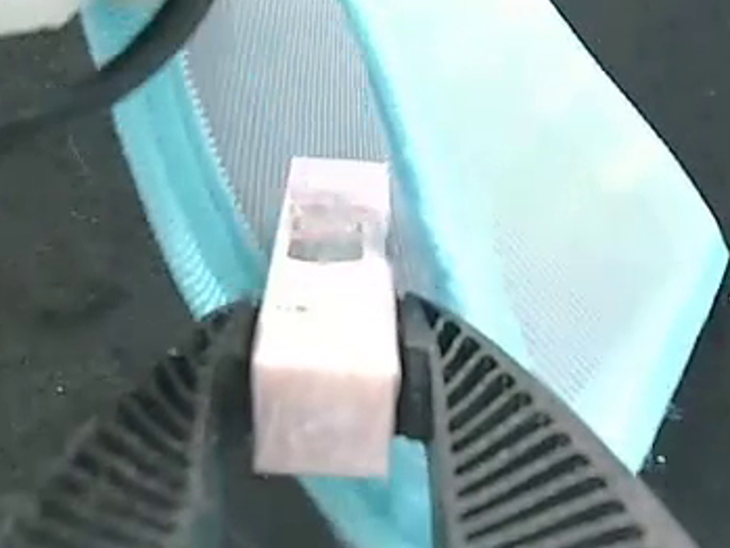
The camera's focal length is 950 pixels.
Prompt: When you look at this photo, can you tell me which of the two, the spot at pixel <728, 99> or the spot at pixel <371, 375>, is positioned farther away from the camera that took it?
Response: the spot at pixel <728, 99>

Prompt: When you look at this photo, can you tell me which of the two, the spot at pixel <67, 218> or the pale pink eraser seen at <323, 262>, is positioned farther away from the camera that took it?
Response: the spot at pixel <67, 218>

Prompt: When you look at this photo, can you tell me which of the two, the spot at pixel <76, 471> or the spot at pixel <498, 5>, is positioned farther away from the camera that took it?
Response: the spot at pixel <498, 5>

